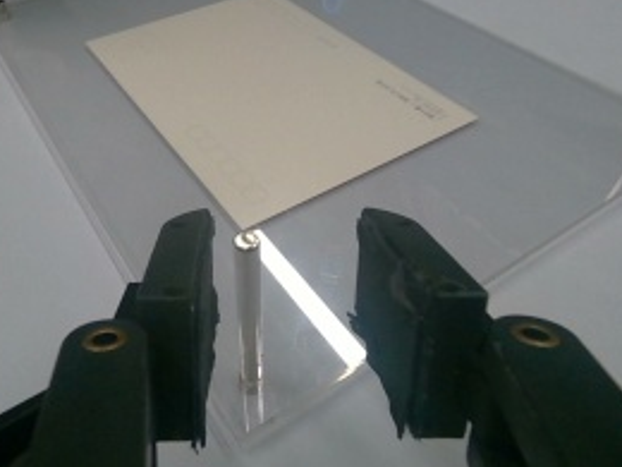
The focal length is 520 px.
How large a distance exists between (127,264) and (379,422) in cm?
10.3

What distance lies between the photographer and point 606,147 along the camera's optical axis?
9.98 inches

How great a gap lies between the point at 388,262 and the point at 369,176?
14.4 centimetres

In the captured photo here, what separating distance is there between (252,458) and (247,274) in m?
0.078

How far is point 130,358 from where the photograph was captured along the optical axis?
2.48 inches

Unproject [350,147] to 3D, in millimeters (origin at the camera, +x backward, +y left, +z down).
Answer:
(-242, -17, -40)

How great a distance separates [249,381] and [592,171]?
17.7 centimetres

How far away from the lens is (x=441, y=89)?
278mm

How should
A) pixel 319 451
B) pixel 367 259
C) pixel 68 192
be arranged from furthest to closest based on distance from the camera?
pixel 68 192, pixel 319 451, pixel 367 259

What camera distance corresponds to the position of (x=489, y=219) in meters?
0.218

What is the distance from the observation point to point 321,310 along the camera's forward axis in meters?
0.183

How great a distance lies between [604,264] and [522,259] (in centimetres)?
2.9

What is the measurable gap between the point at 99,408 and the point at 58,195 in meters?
0.181

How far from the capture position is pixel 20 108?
0.248 metres

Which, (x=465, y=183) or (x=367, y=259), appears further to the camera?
(x=465, y=183)

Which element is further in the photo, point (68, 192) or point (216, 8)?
point (216, 8)

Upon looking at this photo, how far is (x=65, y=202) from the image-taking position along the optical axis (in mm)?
208

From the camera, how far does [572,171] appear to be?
0.241 meters

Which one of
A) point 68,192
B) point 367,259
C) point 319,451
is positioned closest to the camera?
point 367,259

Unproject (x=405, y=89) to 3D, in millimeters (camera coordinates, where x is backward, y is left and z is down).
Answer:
(-276, -48, -75)

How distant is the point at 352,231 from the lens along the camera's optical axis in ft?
0.681

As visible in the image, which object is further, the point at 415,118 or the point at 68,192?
the point at 415,118

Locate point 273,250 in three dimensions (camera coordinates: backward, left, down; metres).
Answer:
(-0.199, 0.015, 0.006)
